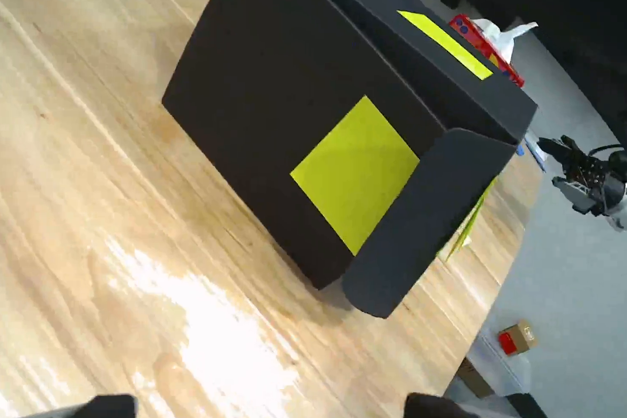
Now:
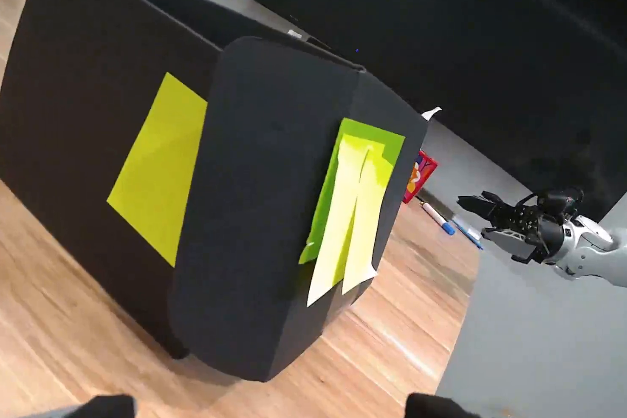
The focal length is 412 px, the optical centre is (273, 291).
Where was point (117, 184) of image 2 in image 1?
[302, 164]
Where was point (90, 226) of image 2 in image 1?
[268, 188]
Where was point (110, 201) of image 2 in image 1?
[293, 175]
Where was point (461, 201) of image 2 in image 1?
[541, 143]
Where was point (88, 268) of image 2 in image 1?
[256, 212]
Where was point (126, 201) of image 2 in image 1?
[308, 179]
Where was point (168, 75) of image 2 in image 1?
[365, 98]
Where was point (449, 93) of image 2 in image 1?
[546, 3]
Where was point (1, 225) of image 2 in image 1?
[189, 171]
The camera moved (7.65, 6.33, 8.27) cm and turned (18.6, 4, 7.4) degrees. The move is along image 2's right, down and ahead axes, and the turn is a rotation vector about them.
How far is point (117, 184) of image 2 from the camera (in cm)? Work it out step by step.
Same point in image 1: (302, 164)
Lens distortion: small
Corrected for the turn = (302, 164) rotated by (-18.6, -4, -7.4) degrees = (265, 301)
Parallax in x = 265 - 117 = 148 px
Pixels from centre = 265 - 273 = -8 px
Depth = (focal length * move right - pixels from centre * move ahead) / parallax = (412 * 7.65 - (-8) * 8.27) / 148 = (3151.8 - (-66.16)) / 148 = 3217.96 / 148 = 21.7 cm
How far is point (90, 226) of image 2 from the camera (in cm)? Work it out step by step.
Same point in image 1: (268, 188)
Lens distortion: small
Corrected for the turn = (268, 188) rotated by (-18.6, -4, -7.4) degrees = (235, 327)
Parallax in x = 235 - 90 = 145 px
Pixels from centre = 235 - 273 = -38 px
Depth = (focal length * move right - pixels from centre * move ahead) / parallax = (412 * 7.65 - (-38) * 8.27) / 145 = (3151.8 - (-314.26)) / 145 = 3466.06 / 145 = 23.9 cm
